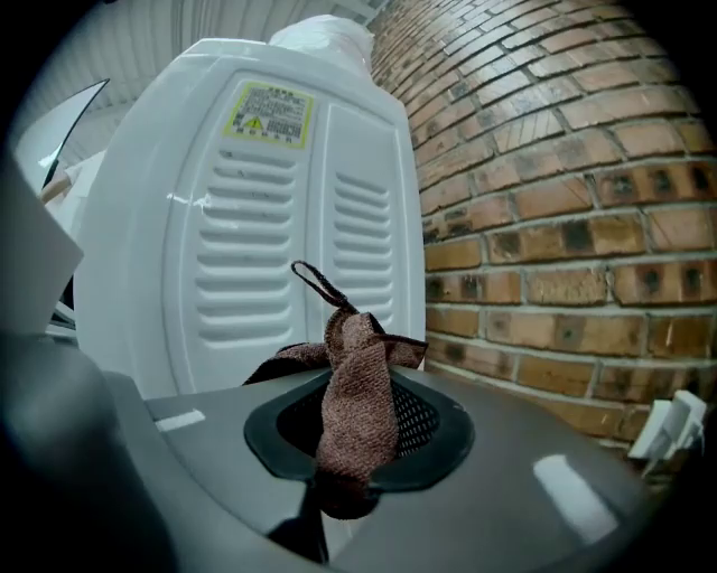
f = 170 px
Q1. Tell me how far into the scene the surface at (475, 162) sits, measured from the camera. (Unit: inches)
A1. 8.9 in

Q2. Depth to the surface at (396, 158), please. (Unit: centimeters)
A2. 15.2 cm

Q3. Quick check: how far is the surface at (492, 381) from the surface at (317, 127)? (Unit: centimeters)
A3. 39.2 cm

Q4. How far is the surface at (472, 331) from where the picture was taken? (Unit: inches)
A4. 9.8 in

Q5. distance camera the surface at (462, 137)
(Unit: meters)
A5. 0.236 m

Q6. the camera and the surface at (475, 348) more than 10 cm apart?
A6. yep

